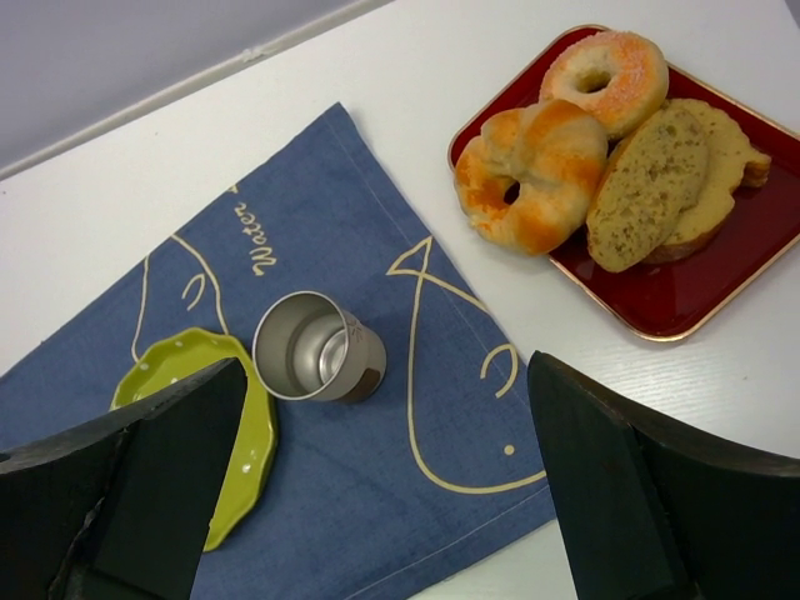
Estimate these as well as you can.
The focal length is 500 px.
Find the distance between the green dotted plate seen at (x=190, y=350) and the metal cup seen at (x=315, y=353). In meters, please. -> Roughly 0.152 meters.
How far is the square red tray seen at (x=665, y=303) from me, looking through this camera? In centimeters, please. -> The camera is 33.8 centimeters from the square red tray seen at (x=665, y=303).
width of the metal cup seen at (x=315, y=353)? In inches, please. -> It measures about 4.0 inches.
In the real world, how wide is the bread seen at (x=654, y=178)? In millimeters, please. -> Around 59 millimeters, I'd say.
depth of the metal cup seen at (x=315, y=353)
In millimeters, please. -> It's about 396 millimeters away.
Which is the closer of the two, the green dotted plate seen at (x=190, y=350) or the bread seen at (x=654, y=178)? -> Should be the bread.
